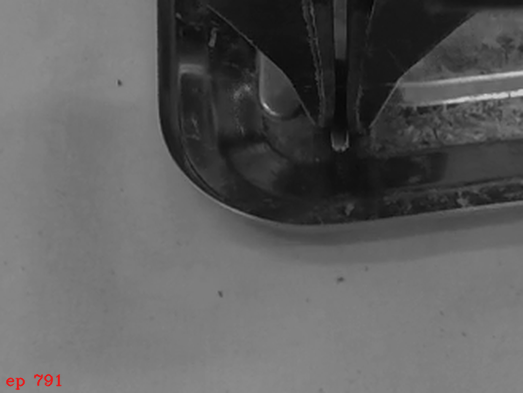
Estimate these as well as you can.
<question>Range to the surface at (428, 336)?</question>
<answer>12.7 centimetres</answer>
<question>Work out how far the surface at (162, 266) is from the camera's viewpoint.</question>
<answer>14.1 centimetres</answer>
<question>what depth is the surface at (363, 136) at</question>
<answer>14.9 centimetres</answer>
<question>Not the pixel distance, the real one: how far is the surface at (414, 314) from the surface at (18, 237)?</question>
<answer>9.0 centimetres</answer>
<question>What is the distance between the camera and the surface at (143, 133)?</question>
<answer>15.6 centimetres</answer>
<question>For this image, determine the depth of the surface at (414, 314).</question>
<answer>12.9 centimetres</answer>
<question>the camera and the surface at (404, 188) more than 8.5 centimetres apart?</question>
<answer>yes</answer>
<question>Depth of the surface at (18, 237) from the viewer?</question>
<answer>14.8 centimetres</answer>
